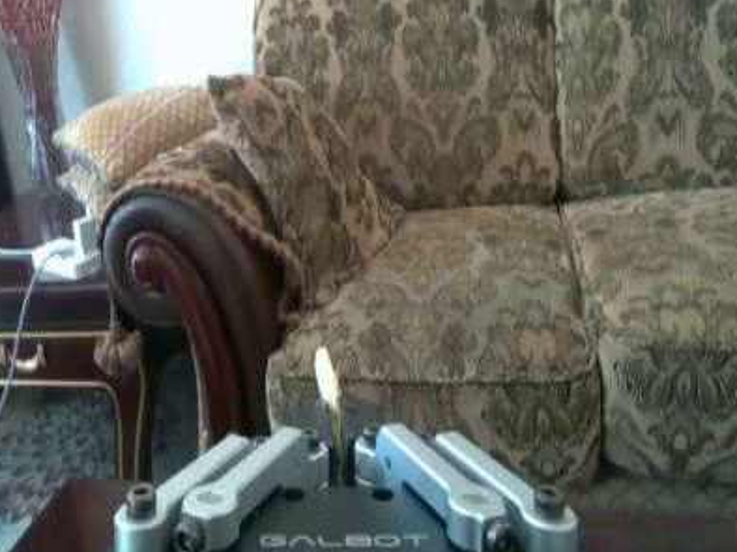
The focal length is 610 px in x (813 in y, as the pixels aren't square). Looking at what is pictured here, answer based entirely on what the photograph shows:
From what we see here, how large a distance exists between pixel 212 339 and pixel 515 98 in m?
0.850

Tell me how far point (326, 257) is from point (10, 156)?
64.67 inches

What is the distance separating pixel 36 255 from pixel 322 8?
2.756 feet

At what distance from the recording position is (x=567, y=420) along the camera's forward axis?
96.8cm

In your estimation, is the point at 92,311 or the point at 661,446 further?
the point at 92,311

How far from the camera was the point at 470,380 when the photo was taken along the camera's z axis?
3.225 feet

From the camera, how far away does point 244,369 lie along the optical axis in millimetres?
1125

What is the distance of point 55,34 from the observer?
1.862 m

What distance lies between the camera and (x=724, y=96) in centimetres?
140.4

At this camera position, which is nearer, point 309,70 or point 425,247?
point 425,247

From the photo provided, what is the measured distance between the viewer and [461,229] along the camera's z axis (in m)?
1.380

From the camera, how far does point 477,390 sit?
38.69 inches

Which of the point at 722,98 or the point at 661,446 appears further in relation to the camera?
the point at 722,98

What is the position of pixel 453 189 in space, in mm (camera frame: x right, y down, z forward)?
(205, -162, 1529)

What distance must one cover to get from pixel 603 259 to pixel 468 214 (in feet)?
1.261

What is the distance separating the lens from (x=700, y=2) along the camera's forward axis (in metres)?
1.394

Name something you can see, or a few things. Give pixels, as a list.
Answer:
- thin pale scrap (326, 395)

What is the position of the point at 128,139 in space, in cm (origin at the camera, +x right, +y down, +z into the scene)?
(-62.3, -26.5, 149.9)
